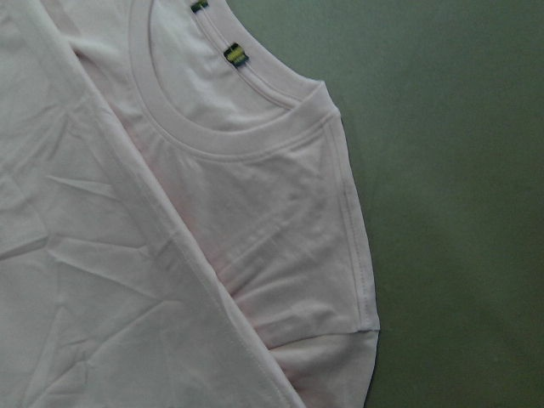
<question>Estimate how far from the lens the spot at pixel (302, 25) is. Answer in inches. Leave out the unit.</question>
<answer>10.1</answer>
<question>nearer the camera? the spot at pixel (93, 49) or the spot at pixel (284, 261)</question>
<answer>spot at pixel (284, 261)</answer>
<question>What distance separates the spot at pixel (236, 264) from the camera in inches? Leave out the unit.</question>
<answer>9.8</answer>
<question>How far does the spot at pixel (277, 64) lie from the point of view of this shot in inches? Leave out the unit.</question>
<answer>10.2</answer>
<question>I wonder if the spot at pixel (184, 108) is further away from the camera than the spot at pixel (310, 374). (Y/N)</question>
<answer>Y</answer>
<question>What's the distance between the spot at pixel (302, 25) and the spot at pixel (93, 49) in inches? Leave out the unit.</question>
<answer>6.2</answer>
